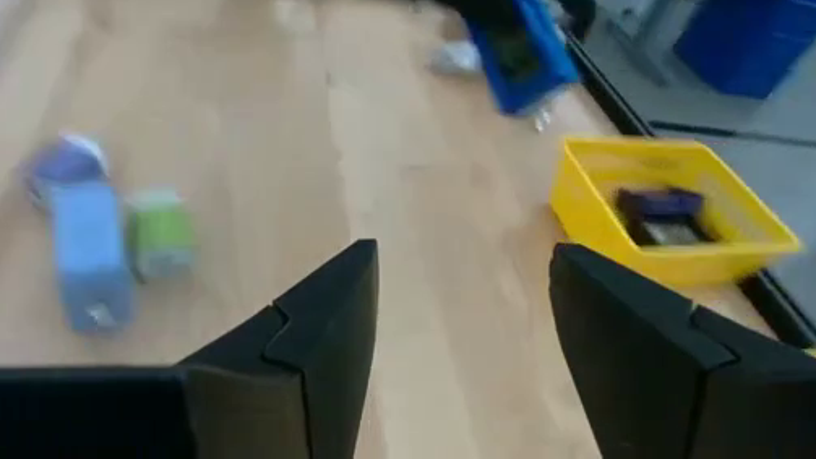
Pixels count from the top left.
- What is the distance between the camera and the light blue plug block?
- 9.3 inches.
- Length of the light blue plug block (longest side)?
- 2.9 inches.
